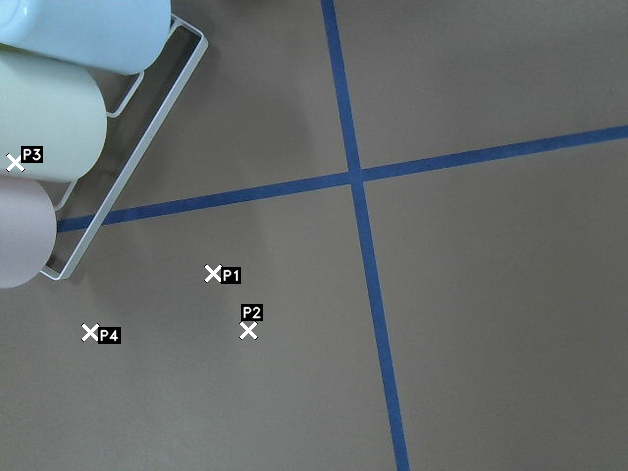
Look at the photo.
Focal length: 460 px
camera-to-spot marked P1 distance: 367 millimeters
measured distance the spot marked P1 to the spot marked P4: 112 millimeters
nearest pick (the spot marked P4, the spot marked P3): the spot marked P3
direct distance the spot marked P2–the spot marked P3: 198 millimeters
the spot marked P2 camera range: 366 millimeters
